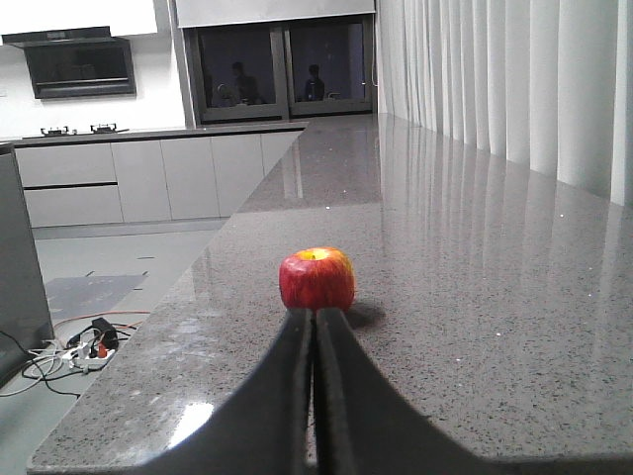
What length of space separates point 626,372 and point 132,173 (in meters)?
4.08

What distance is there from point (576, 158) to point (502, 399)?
0.76 meters

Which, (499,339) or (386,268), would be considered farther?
(386,268)

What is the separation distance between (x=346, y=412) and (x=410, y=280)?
0.48 m

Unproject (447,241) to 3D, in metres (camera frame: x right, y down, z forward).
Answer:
(0.181, 0.028, 0.667)

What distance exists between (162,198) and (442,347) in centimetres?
391.9

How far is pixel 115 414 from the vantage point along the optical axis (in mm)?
346

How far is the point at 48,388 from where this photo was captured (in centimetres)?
196.4

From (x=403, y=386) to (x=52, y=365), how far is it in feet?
7.21

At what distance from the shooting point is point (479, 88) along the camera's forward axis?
1.52m

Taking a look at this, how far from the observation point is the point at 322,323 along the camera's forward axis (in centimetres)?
11.0

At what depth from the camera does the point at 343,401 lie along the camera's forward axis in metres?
0.08

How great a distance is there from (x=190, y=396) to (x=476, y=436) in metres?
0.20

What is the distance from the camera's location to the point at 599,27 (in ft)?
2.77

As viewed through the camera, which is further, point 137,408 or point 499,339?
point 499,339

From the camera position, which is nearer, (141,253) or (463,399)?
(463,399)

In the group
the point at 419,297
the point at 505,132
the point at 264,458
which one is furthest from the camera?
the point at 505,132

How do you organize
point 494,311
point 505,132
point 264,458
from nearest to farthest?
1. point 264,458
2. point 494,311
3. point 505,132

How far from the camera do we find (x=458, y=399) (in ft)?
1.08

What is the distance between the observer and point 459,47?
1.74 meters

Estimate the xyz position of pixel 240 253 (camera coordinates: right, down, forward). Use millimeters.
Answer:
(-104, 46, 688)

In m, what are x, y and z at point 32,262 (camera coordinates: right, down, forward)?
(-1.261, 0.186, 2.204)

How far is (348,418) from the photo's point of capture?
0.07 meters
